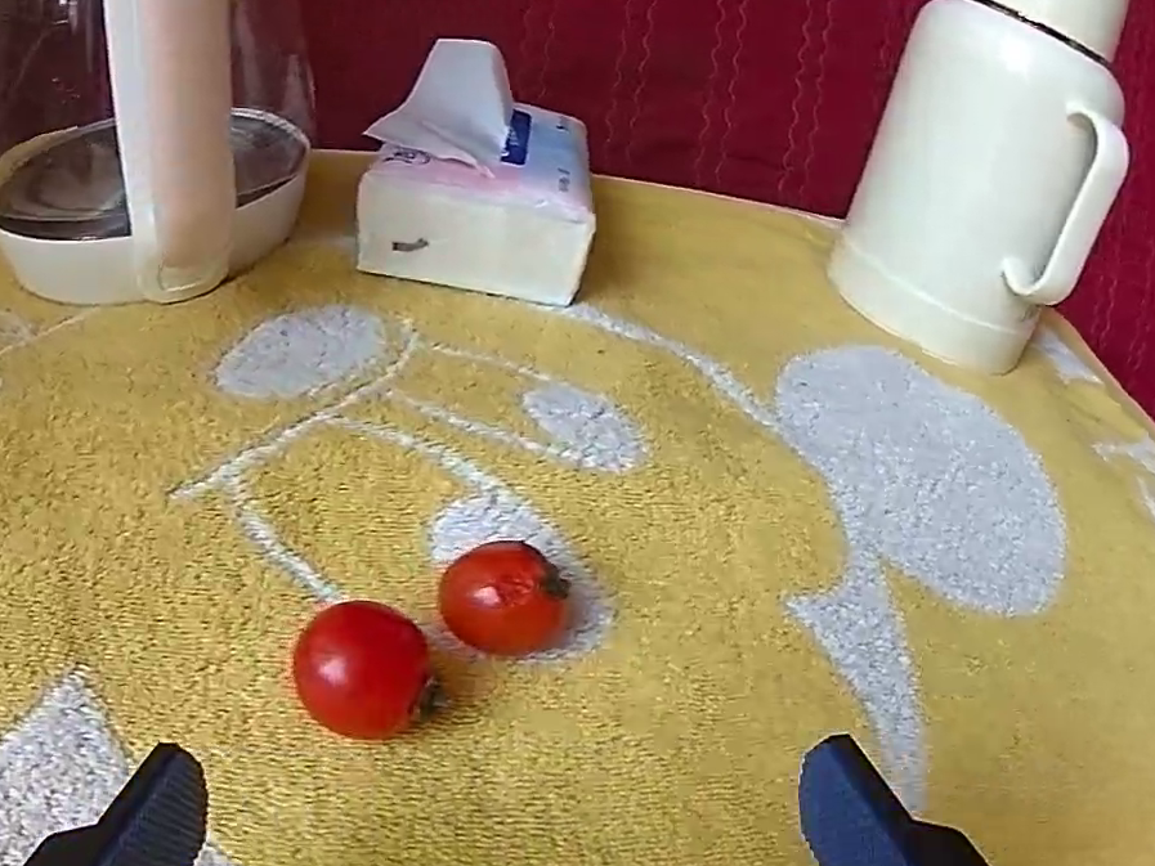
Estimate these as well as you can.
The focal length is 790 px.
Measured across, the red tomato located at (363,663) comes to 3 centimeters.
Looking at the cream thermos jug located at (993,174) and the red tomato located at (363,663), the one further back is the cream thermos jug.
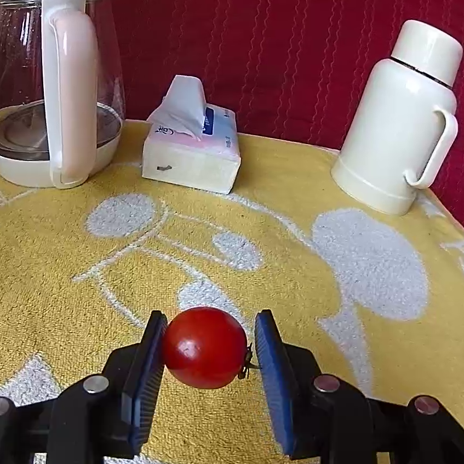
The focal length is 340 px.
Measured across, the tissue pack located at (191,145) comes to 9 centimeters.
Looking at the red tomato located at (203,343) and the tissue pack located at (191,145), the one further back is the tissue pack.
